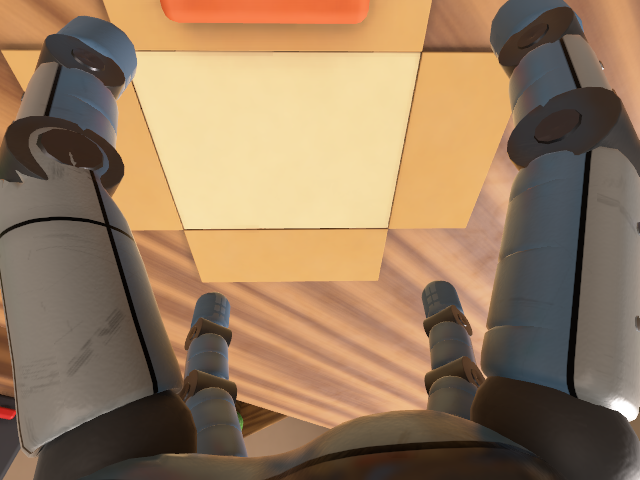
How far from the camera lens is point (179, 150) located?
29.0 cm

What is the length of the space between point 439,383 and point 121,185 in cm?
31.8

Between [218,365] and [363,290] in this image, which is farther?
[363,290]

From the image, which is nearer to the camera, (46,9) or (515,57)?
(515,57)

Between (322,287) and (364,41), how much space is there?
0.280m

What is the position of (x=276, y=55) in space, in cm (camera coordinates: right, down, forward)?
(-3.2, -13.6, 24.2)

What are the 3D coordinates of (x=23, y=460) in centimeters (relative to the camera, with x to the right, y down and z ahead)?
(-116.5, 86.6, 128.5)

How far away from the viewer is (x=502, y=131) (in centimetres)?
28.3

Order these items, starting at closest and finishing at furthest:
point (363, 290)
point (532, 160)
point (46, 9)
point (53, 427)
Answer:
point (53, 427), point (532, 160), point (46, 9), point (363, 290)

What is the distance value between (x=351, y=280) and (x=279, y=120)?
21.6 cm

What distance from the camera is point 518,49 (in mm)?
79

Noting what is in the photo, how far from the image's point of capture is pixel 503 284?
0.052m

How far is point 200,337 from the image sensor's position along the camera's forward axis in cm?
14.8

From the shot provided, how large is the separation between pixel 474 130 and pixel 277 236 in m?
0.215

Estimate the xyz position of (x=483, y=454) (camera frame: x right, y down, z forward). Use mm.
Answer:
(14, 18, 28)

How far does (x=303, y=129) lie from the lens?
0.280 meters

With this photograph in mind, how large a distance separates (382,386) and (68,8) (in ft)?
2.160

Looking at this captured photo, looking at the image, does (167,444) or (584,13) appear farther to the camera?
(584,13)

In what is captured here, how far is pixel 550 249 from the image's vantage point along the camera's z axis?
0.049 metres

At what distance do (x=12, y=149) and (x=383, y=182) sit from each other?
0.952 ft

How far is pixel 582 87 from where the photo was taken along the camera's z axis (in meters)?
0.060

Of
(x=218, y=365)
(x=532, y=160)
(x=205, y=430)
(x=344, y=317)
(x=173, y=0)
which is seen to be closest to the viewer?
(x=532, y=160)

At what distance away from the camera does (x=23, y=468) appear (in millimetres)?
1273
